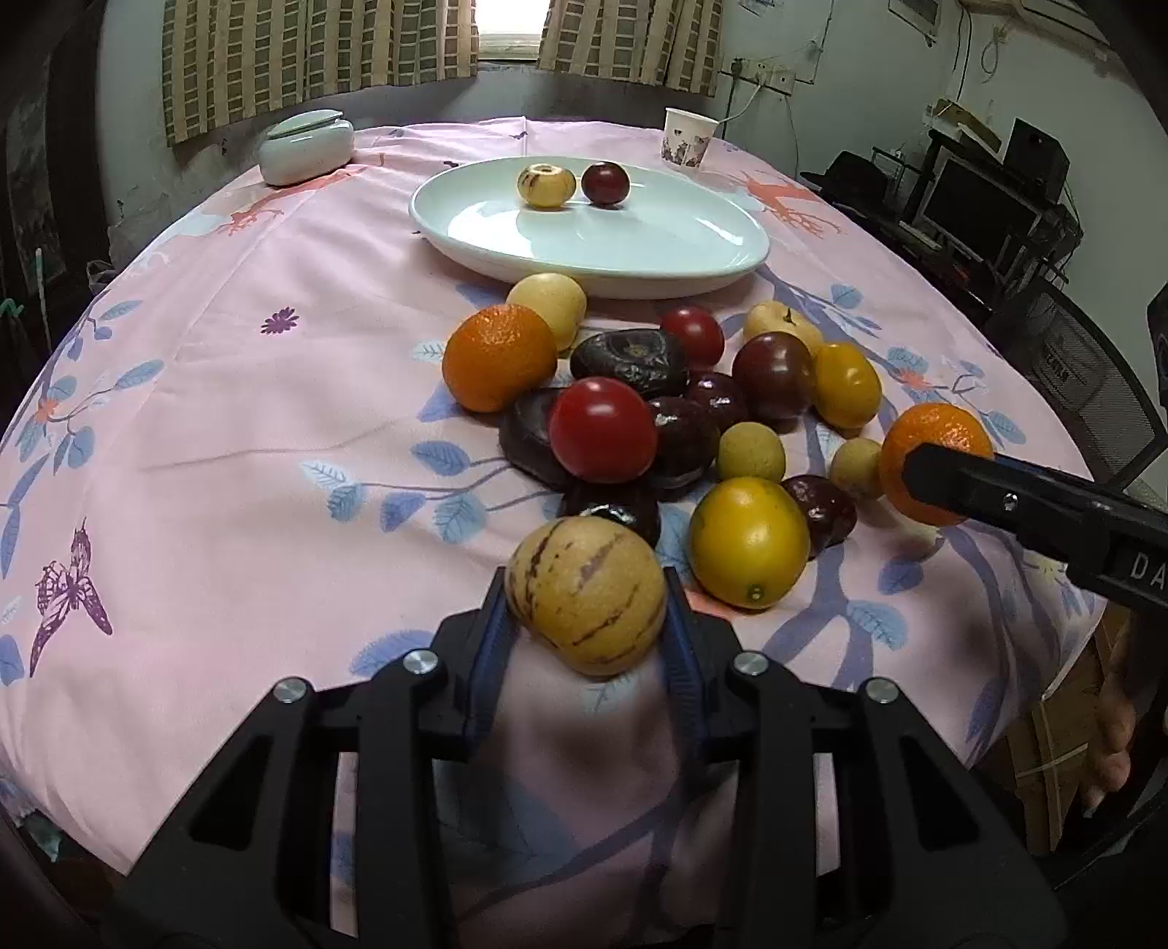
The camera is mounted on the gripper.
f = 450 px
To slide the small yellow fruit located at column 547, row 187 away from the lidded white jar, which way do I push it, left or right, from the camera's view? -> right
Trimming the image from the bottom edge upward, which of the paper cup or the striped yellow fruit located at column 585, row 577 stays visible longer? -> the paper cup
Assuming x increases rightward, does the lidded white jar have a larger x-coordinate than the image's centre pixel? -> no
Of the two sideways gaps around the pink flowered cloth located at column 220, row 439, is the gap to the left border the smaller one? -> yes
A scan reads the image's pixels row by row starting from the bottom. Which does it reach first, the red tomato located at column 601, row 431 or the paper cup? -> the red tomato
Compared with panning right, does panning the camera left carry less or more chance of the pink flowered cloth located at column 220, row 439 blocking the middle of the view? -> more
